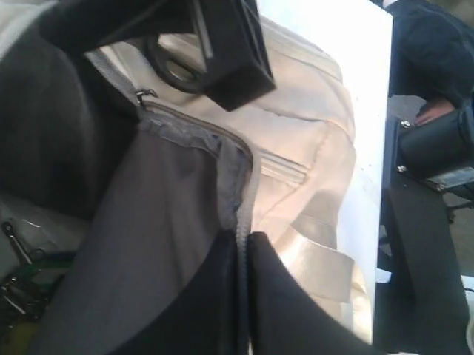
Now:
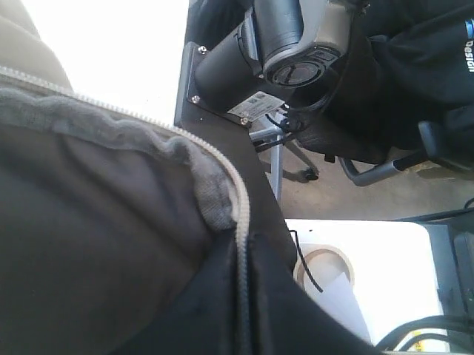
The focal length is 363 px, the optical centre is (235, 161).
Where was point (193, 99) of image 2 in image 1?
[399, 168]
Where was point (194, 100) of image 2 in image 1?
[400, 170]
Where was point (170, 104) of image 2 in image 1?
[379, 172]
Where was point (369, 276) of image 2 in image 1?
out of view
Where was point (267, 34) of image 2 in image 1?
out of view
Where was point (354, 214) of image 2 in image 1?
out of view
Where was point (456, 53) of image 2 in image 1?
out of view
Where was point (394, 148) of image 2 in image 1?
out of view
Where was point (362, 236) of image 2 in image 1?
out of view
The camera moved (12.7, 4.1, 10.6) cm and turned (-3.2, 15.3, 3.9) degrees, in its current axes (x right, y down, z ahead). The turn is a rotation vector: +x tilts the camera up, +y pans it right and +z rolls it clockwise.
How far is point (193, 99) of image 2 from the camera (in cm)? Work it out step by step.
Match in image 1: (399, 168)
Lens distortion: small
Corrected for the turn = (399, 168) rotated by (3.2, -15.3, -3.9) degrees = (292, 141)
Shift in x = 292 - 193 = 99 px
Pixels from centre = 292 - 235 = 57 px
Depth = (focal length · move right - pixels from centre · move ahead) / shift = (363 · 12.7 - 57 · 10.6) / 99 = (4610.1 - 604.2) / 99 = 4005.9 / 99 = 40.5 cm
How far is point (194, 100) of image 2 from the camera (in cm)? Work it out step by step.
Match in image 1: (400, 170)
Lens distortion: small
Corrected for the turn = (400, 170) rotated by (3.2, -15.3, -3.9) degrees = (293, 142)
Shift in x = 293 - 194 = 99 px
Pixels from centre = 293 - 235 = 58 px
Depth = (focal length · move right - pixels from centre · move ahead) / shift = (363 · 12.7 - 58 · 10.6) / 99 = (4610.1 - 614.8) / 99 = 3995.3 / 99 = 40.4 cm
